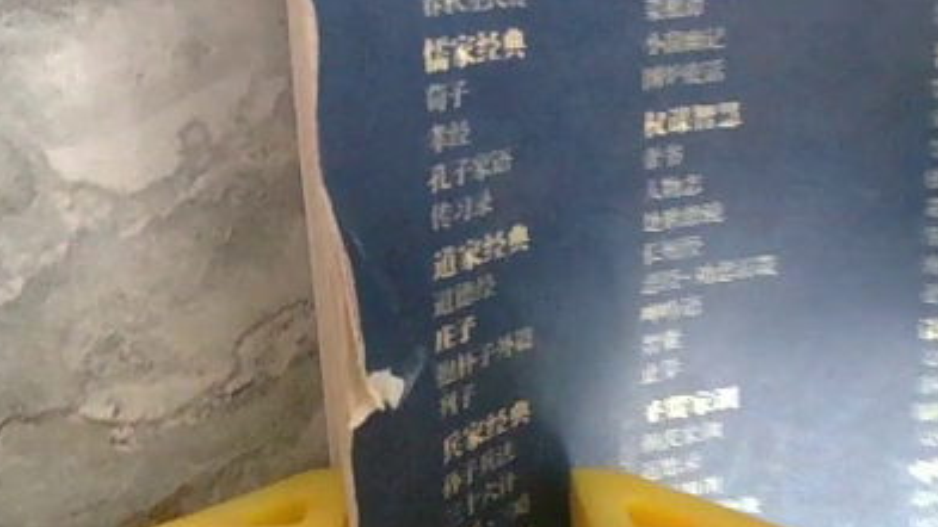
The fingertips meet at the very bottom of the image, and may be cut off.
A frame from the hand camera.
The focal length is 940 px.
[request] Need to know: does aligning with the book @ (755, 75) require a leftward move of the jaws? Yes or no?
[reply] no
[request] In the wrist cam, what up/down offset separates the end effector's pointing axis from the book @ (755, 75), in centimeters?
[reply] up 3.9 centimetres
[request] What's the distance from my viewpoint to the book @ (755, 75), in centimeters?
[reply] 9.6 centimetres
